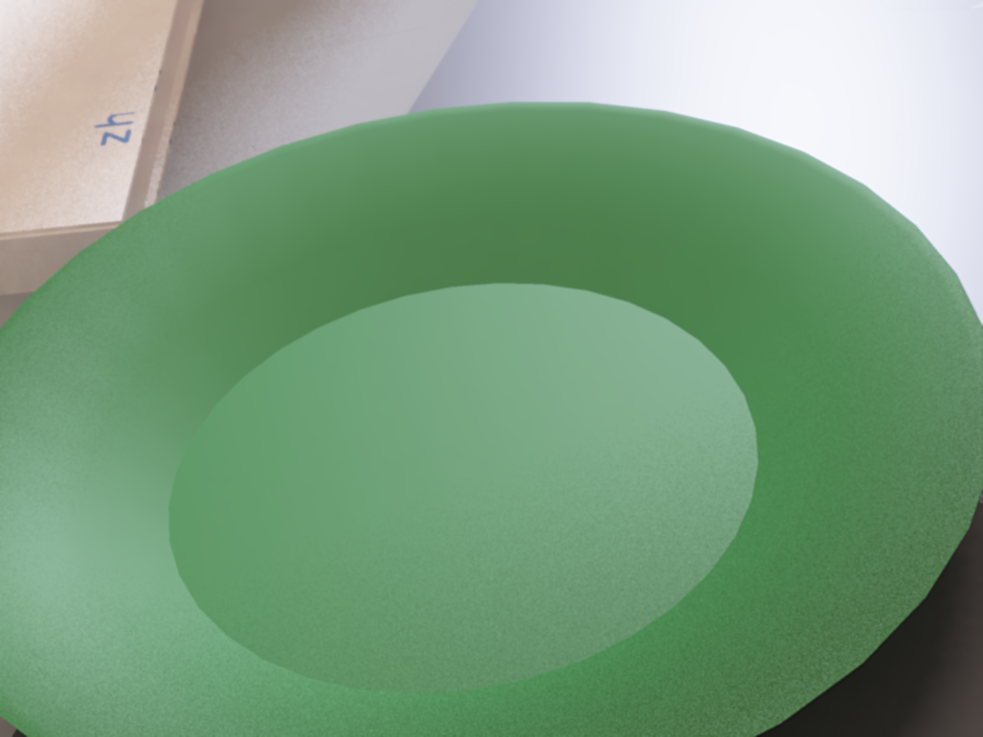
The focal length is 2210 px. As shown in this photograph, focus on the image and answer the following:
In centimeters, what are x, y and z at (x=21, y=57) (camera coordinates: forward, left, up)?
(48.7, 10.4, 6.9)

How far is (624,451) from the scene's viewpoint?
0.38 metres

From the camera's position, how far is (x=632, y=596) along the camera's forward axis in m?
0.35

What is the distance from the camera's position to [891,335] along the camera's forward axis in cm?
37.2

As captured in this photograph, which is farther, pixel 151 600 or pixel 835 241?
pixel 835 241

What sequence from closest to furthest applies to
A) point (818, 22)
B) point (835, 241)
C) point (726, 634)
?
point (726, 634) < point (835, 241) < point (818, 22)

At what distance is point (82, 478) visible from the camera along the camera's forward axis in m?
0.38

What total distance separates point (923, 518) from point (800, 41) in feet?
0.54

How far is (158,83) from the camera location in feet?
1.58

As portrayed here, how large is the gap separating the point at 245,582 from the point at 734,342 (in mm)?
96

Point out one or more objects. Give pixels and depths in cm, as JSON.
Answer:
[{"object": "plate", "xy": [482, 438], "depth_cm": 38.3}]

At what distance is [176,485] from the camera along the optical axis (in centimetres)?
38.4

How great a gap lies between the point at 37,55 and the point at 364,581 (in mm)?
182

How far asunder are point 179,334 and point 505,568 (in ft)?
0.28

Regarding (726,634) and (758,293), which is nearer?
(726,634)

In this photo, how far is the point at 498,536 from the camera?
0.36 m

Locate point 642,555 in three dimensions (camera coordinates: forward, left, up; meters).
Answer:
(0.356, -0.024, -0.030)

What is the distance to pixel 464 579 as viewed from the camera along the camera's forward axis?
0.36 meters
